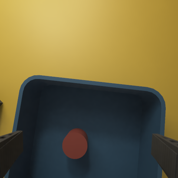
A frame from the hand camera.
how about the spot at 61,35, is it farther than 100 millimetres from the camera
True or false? true
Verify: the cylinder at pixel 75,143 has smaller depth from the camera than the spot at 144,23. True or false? true
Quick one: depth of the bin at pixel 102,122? 26.6 centimetres
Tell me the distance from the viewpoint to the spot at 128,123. 26.5 centimetres
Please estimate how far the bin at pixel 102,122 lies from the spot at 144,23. 24.2 centimetres
